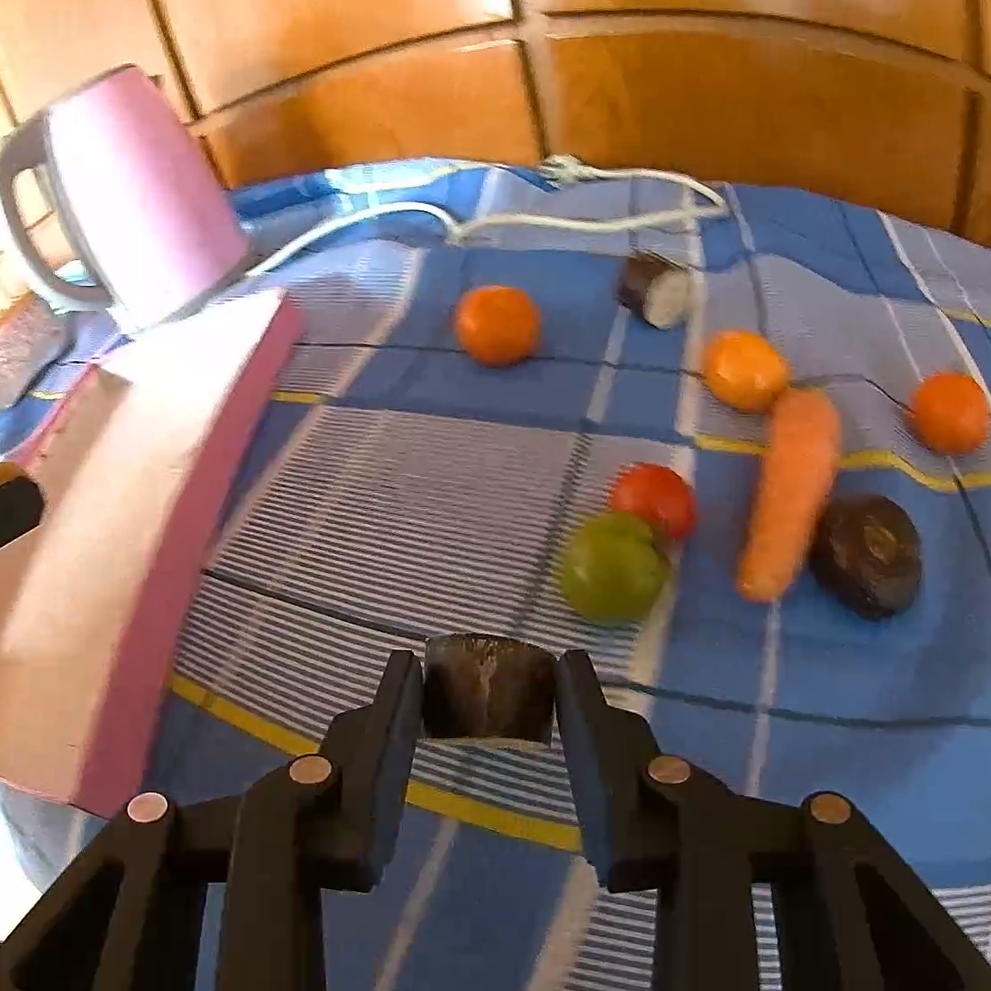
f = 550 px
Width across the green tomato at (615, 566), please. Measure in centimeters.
I'd put it at 3.0cm.
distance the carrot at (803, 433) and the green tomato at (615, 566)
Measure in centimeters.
Somewhere around 9.3cm.
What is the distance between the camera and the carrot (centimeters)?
Estimated at 17.4cm.
